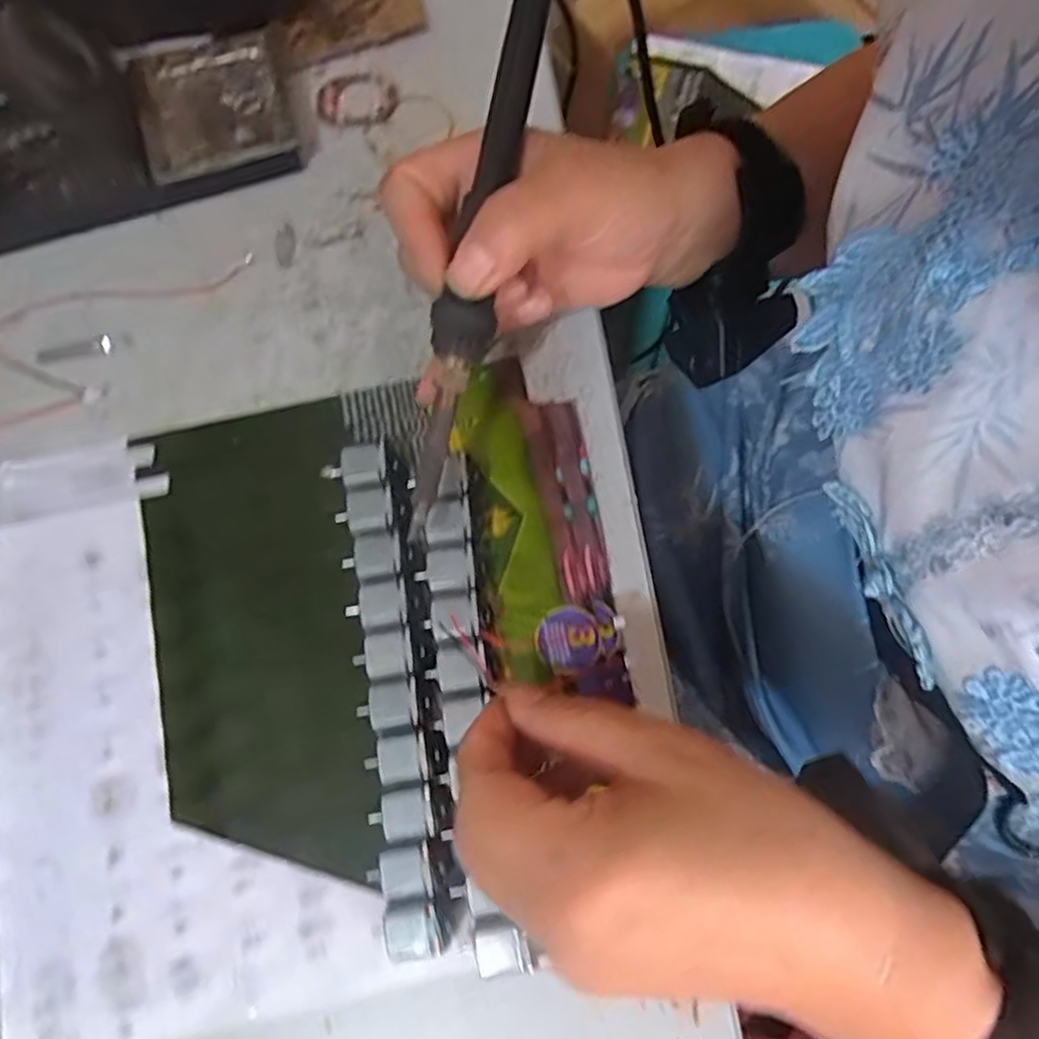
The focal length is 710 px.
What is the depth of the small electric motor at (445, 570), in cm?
28.6
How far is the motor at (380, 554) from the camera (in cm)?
28.6
